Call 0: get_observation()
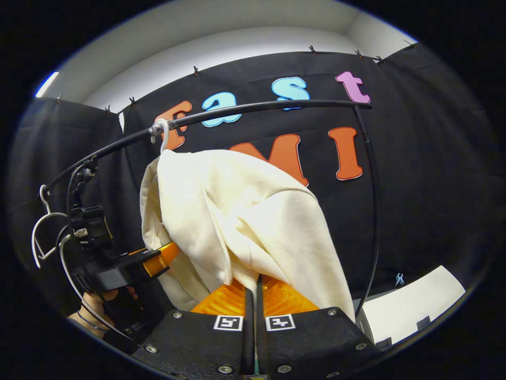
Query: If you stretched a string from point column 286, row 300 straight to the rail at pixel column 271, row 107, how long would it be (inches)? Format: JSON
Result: {"value_in": 12.4}
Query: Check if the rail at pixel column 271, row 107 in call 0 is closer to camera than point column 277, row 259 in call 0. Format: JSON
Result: {"value": false}
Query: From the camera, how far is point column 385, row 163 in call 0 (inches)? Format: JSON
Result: {"value_in": 30.1}
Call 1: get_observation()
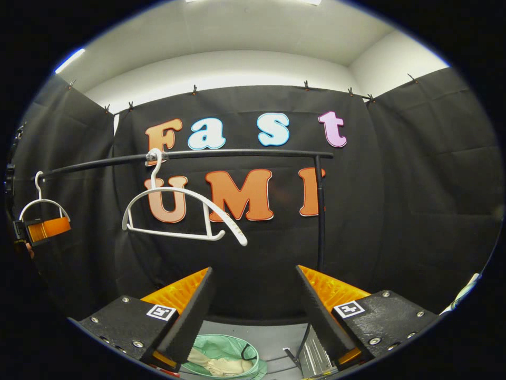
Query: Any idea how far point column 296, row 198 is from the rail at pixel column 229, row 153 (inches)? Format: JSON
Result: {"value_in": 25.5}
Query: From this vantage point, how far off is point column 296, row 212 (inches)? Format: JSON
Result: {"value_in": 36.6}
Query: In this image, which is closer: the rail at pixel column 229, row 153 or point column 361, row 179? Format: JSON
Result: {"value": "rail at pixel column 229, row 153"}
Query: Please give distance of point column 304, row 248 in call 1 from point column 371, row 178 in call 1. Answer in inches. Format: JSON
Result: {"value_in": 28.6}
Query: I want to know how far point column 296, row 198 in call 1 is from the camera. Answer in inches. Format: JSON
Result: {"value_in": 36.9}
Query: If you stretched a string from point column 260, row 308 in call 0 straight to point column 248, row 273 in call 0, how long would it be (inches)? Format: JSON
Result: {"value_in": 1.6}
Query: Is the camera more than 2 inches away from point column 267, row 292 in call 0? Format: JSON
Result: {"value": true}
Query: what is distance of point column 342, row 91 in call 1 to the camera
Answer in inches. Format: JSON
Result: {"value_in": 40.8}
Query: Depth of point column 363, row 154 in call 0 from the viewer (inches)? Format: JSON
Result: {"value_in": 30.6}
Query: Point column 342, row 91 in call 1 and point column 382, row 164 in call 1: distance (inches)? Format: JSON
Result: {"value_in": 29.8}
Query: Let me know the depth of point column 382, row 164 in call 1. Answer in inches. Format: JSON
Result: {"value_in": 38.1}
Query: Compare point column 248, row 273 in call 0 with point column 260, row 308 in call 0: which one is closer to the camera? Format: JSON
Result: {"value": "point column 260, row 308 in call 0"}
